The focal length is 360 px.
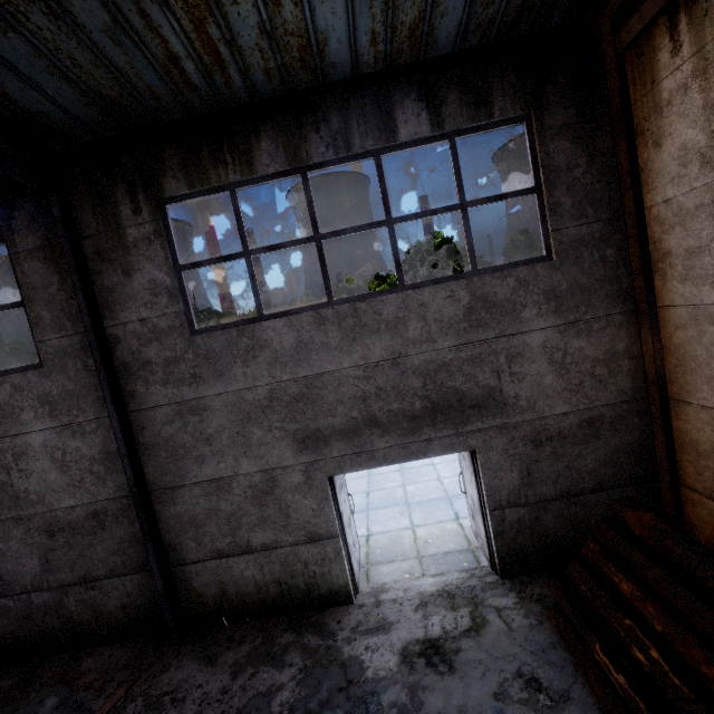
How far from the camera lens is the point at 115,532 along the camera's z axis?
5871 millimetres

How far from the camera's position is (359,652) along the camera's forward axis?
16.4 feet

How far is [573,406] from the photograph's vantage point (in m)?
5.42

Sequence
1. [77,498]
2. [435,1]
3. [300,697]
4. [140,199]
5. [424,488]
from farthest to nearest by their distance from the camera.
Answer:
[424,488] > [77,498] > [140,199] > [300,697] > [435,1]

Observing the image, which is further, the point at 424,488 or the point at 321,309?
the point at 424,488

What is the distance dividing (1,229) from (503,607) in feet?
30.9

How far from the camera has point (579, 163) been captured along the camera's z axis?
5.07 meters

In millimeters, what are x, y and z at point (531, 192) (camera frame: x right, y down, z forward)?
(2541, -2395, 5195)

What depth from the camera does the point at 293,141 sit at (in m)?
5.17

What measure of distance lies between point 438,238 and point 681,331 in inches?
1213

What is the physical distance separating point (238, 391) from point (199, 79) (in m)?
4.22

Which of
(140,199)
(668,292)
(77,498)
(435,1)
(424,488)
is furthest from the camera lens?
(424,488)

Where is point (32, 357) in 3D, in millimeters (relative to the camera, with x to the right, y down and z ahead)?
(-24397, 42, 26875)

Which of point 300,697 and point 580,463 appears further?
point 580,463

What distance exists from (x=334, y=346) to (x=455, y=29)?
14.7 feet

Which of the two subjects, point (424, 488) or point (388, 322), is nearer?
point (388, 322)

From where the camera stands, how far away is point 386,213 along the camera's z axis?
17.4ft

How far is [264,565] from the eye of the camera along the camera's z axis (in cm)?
584

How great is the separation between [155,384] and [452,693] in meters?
5.73

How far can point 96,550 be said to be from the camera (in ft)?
19.4

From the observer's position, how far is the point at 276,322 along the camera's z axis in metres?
5.44

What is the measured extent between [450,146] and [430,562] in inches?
275

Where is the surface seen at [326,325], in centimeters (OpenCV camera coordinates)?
(-47, -48, 542)
